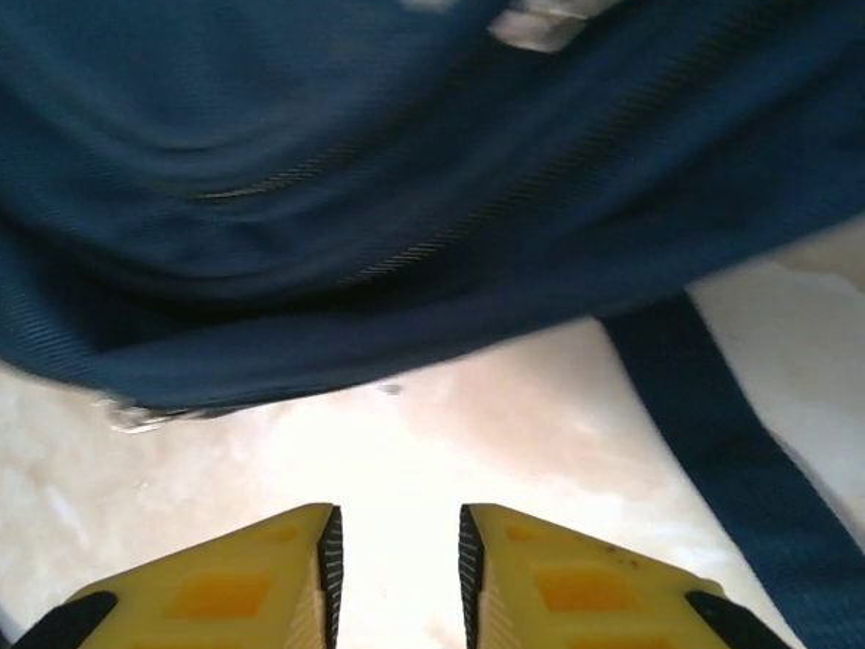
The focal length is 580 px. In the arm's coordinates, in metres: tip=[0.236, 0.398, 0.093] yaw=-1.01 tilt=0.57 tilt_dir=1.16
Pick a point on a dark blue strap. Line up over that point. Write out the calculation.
Dark blue strap: at (719, 426)
Where the gripper would land: (492, 436)
Offset right in the picture ~ 0.060 m
Offset up in the picture ~ 0.006 m
Picture right, in the arm's axes = (cos(yaw), sin(yaw)) = (cos(-1.01), sin(-1.01)) = (0.532, -0.847)
Picture up, in the arm's axes = (-sin(yaw), cos(yaw)) = (0.847, 0.532)
Move = offset right * picture right + offset up * picture up = 0.060 * (0.532, -0.847) + 0.006 * (0.847, 0.532) = (0.037, -0.048) m
Goal = tip + move = (0.236, 0.398) + (0.037, -0.048) = (0.273, 0.350) m
Distance to move = sqrt(0.037**2 + (-0.048)**2) = 0.061 m
Lined up to begin with (within 0.02 m)? 0.061 >= 0.02, so no
